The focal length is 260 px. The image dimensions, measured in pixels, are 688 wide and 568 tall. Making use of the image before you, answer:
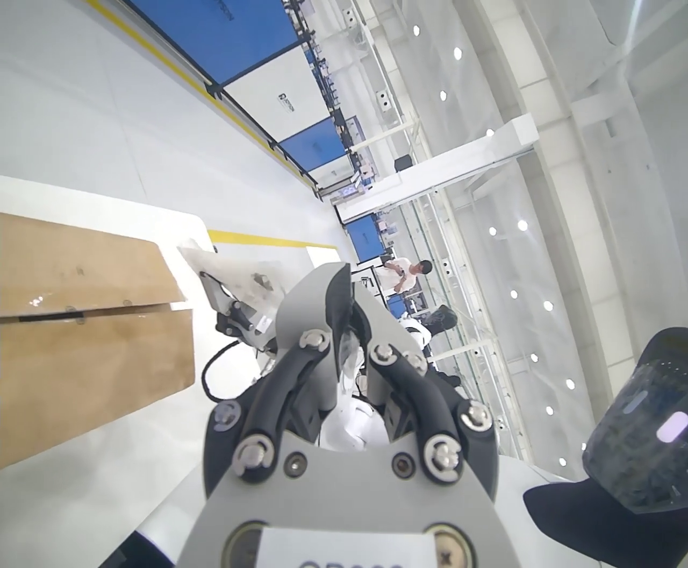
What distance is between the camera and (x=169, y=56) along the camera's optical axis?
6.519ft

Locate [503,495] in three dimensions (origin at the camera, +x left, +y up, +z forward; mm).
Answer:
(-198, -275, 313)

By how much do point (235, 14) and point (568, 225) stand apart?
17.564 feet

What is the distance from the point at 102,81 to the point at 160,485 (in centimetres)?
201.1

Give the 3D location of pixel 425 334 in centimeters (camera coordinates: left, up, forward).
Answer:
(-56.7, -37.8, 193.7)

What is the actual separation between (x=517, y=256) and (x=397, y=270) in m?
4.051

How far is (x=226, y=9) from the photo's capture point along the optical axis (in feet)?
6.031

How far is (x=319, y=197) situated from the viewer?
5.856 metres

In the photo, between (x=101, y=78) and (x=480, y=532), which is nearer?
(x=480, y=532)

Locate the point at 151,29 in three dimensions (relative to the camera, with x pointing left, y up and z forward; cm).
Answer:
(153.7, 195.3, 175.9)

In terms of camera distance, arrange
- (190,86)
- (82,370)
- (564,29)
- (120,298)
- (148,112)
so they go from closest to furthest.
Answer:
(82,370)
(120,298)
(148,112)
(190,86)
(564,29)

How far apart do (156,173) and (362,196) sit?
5009 millimetres

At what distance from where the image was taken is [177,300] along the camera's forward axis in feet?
1.250

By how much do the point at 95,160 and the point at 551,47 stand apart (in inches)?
231.31

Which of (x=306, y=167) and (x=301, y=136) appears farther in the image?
(x=306, y=167)

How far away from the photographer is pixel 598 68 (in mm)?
3090

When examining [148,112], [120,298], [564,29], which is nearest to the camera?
[120,298]

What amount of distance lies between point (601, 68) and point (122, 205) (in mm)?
5471

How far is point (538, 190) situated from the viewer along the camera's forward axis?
482.2 cm

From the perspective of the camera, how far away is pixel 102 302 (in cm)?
28.5

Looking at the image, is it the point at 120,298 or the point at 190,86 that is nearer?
the point at 120,298

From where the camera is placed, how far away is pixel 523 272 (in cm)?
584.1

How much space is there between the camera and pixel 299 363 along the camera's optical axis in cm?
8.4
